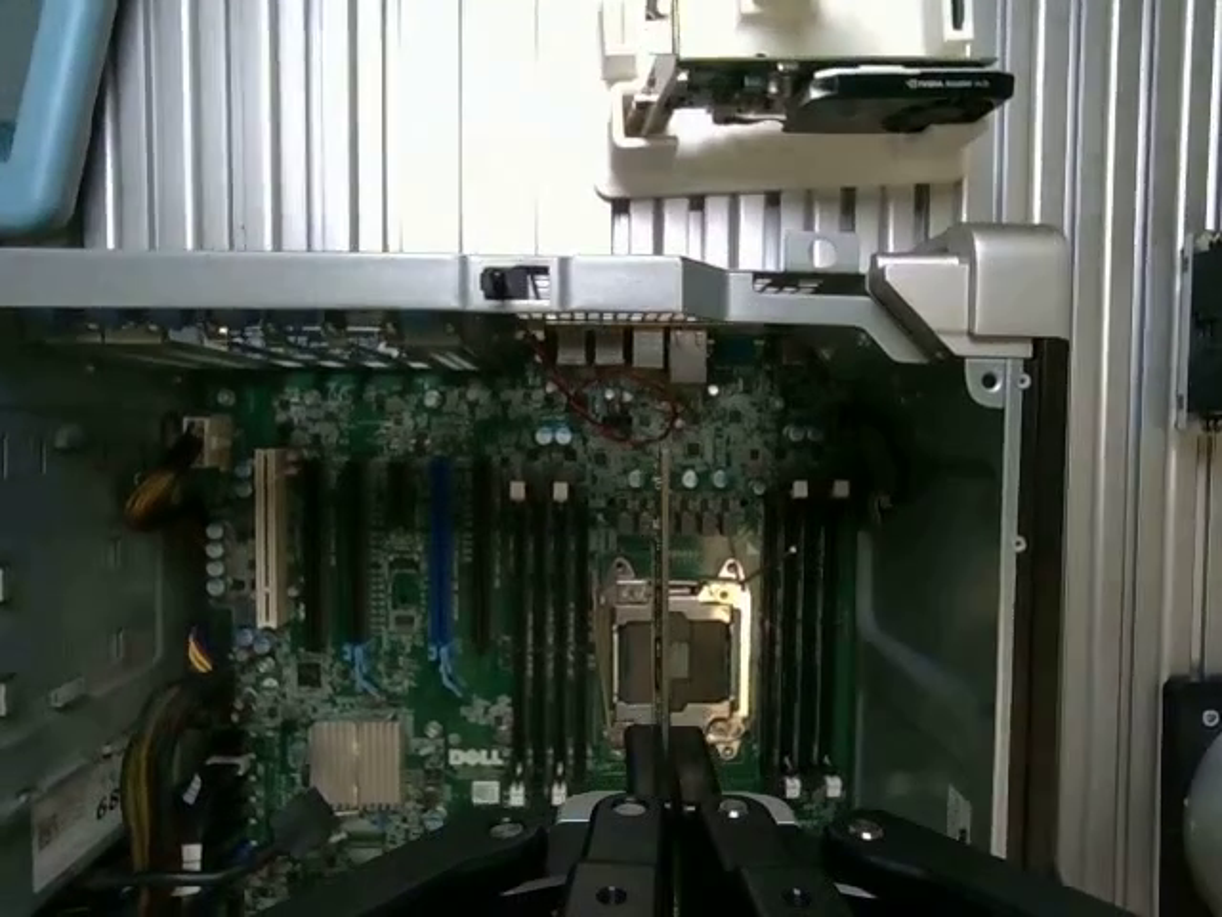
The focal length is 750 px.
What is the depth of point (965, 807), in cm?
27.1
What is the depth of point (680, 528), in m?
0.377
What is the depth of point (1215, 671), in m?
0.414
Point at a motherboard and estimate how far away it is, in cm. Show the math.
Pixel: (455, 553)
Opposite edges: (231, 644), (853, 560)
Apparent size = sqrt((853 - 231)^2 + (644 - 560)^2) = 628 px
True size ≈ 31.2 cm
Depth = focal length * true size / apparent size = 750 * 31.2 / 628 = 37.3 cm
